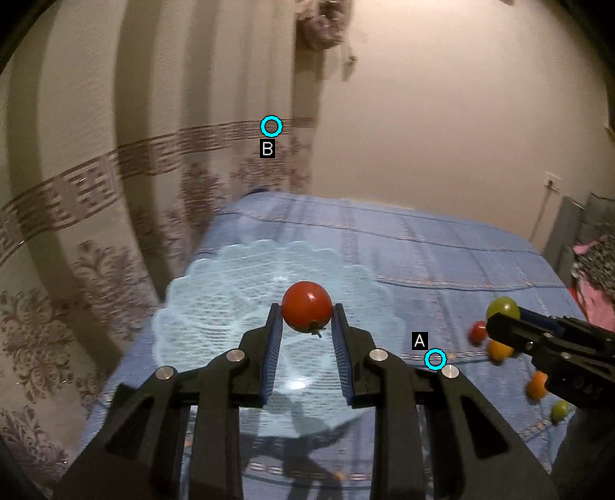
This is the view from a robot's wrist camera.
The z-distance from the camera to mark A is 21.8 cm.
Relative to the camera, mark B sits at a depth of 63.9 cm.
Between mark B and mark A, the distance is 69.9 cm.
